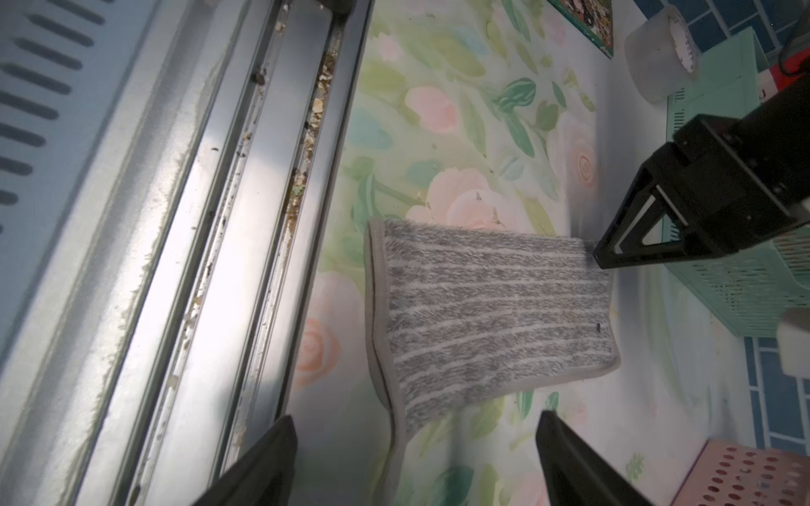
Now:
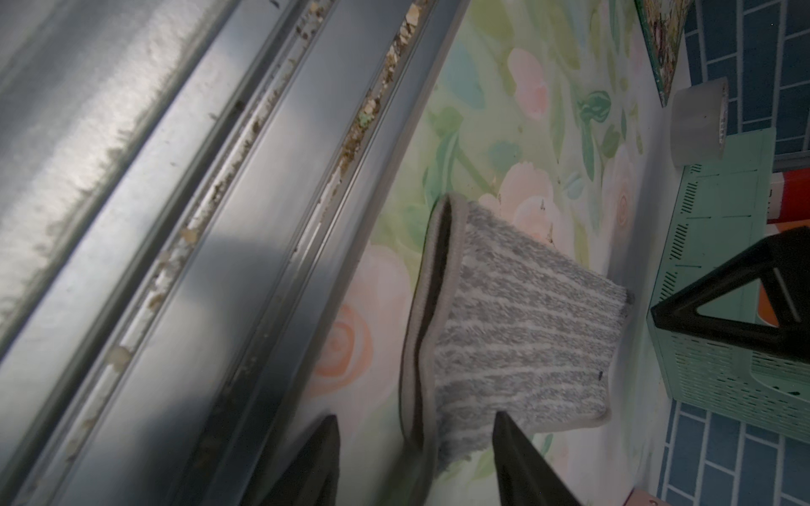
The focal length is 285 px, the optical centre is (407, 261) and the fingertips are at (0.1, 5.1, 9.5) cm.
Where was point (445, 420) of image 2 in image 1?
[412, 387]
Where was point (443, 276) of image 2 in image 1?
[375, 280]
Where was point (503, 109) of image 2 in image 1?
[411, 138]
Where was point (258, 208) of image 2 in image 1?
[235, 271]
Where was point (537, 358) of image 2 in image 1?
[495, 323]
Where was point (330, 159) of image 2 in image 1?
[275, 225]
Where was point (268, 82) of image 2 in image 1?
[226, 192]
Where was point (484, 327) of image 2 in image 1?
[431, 309]
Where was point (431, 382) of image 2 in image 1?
[388, 361]
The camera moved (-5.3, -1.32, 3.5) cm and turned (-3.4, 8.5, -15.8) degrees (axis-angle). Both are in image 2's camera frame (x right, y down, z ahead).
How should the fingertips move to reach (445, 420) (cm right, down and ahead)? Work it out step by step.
In image 1: (412, 387)
Lens distortion: small
With the camera's turn undone = (412, 387) rotated by (3.4, -8.5, 15.8) degrees = (338, 360)
Shift in x = 338 - 445 = -107 px
Pixels from centre = 338 - 407 = -69 px
Depth = (focal length · move right - pixels from centre · move ahead) / shift = (285 · (-5.3) - (-69) · 3.5) / (-107) = (-1510.5 - (-241.5)) / (-107) = -1269 / (-107) = 11.9 cm
Right of the camera ≈ 1.6 cm
Down from the camera ≈ 6.2 cm
From the fingertips = (right, down, depth) - fingertips = (1.6, 6.2, 11.9) - (0.1, 5.1, 9.5) = (1.5, 1.1, 2.4) cm
Between the fingers? no
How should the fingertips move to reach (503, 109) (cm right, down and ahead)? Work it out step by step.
In image 1: (411, 138)
Lens distortion: small
With the camera's turn undone = (411, 138) rotated by (3.4, -8.5, 15.8) degrees = (405, 118)
Shift in x = 405 - 503 = -98 px
Pixels from centre = 405 - 407 = -2 px
Depth = (focal length · move right - pixels from centre · move ahead) / shift = (285 · (-5.3) - (-2) · 3.5) / (-98) = (-1510.5 - (-7)) / (-98) = -1503.5 / (-98) = 15.3 cm
Right of the camera ≈ 5.1 cm
Down from the camera ≈ -7.6 cm
From the fingertips = (right, down, depth) - fingertips = (5.1, -7.6, 15.3) - (0.1, 5.1, 9.5) = (5.0, -12.7, 5.8) cm
Between the fingers? no
